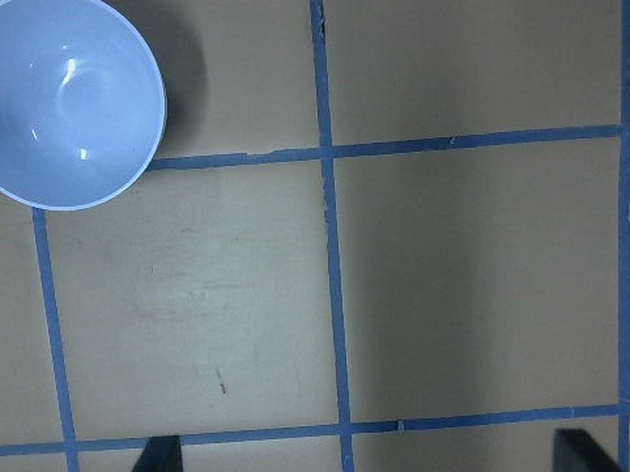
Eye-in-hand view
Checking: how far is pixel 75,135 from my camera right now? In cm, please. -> Maybe 48.0 cm.
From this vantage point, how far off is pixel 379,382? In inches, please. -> I'd say 20.5 in.
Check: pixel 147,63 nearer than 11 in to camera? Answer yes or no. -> No.
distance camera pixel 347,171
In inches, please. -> About 19.3 in.
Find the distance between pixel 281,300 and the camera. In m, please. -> Close to 0.509 m.
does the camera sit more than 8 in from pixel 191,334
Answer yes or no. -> Yes.
